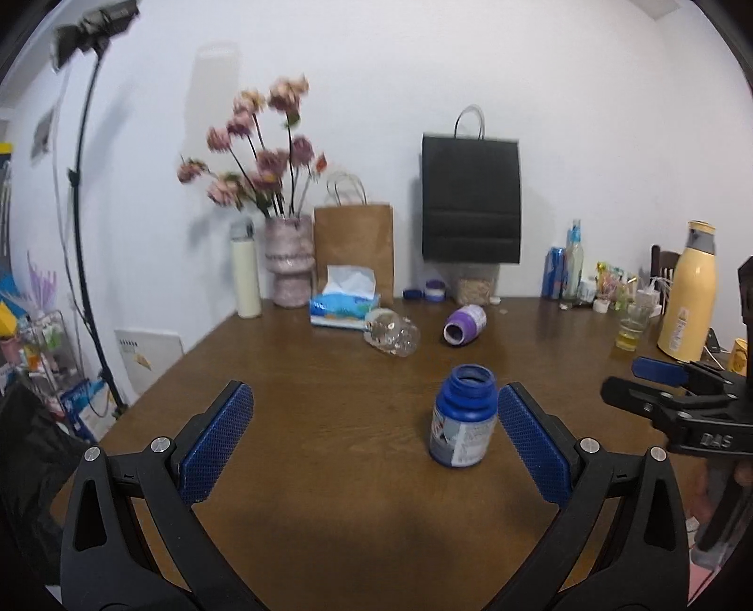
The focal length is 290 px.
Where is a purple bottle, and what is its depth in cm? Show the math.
Position in the image: (464, 325)
Opposite edges: (455, 310), (473, 340)
Size in the image = √((473 - 455)² + (340 - 310)²) = 35 px
Actual size ≈ 6.5 cm
Depth = focal length × actual size / size in the image = 290 × 6.5 / 35 = 53.9 cm
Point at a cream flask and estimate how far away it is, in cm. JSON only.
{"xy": [245, 275], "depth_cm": 63.8}
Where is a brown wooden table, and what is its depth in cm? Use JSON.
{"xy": [329, 470], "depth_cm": 25.3}
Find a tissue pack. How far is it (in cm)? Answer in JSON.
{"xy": [346, 306], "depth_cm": 59.8}
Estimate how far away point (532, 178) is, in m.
0.745
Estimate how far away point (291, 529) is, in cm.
18.0
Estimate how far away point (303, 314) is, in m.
0.696
